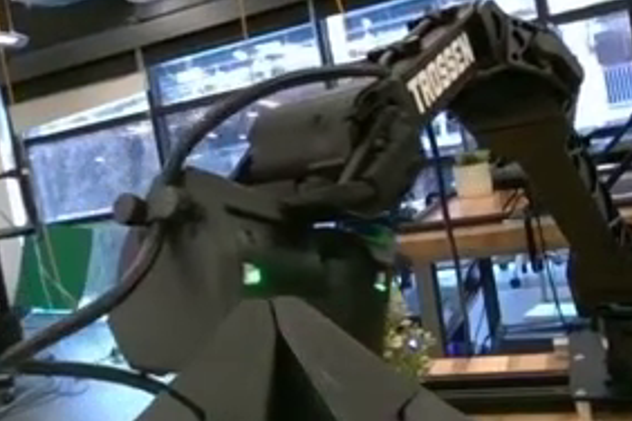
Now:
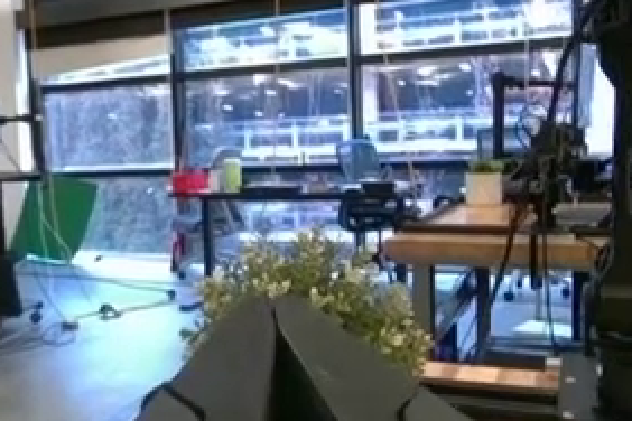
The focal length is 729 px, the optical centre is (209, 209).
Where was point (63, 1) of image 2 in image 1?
[35, 53]
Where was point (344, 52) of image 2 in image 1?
[317, 65]
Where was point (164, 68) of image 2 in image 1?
[143, 105]
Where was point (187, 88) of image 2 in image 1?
[168, 122]
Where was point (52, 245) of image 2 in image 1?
[56, 295]
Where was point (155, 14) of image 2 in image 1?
[127, 54]
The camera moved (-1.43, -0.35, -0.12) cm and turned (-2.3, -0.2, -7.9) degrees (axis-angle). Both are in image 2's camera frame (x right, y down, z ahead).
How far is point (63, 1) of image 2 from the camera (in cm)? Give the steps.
In image 1: (35, 53)
Lens distortion: small
Corrected for the turn = (35, 53) rotated by (2.3, 0.2, 7.9) degrees = (61, 0)
Parallax in x = 61 - 63 = -2 px, too small to triangulate
Depth by eye ≈ 595.3 cm
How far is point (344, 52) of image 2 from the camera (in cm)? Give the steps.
In image 1: (317, 65)
Lens distortion: small
Corrected for the turn = (317, 65) rotated by (2.3, 0.2, 7.9) degrees = (341, 51)
Parallax in x = 341 - 344 = -3 px, too small to triangulate
Depth by eye ≈ 507.8 cm
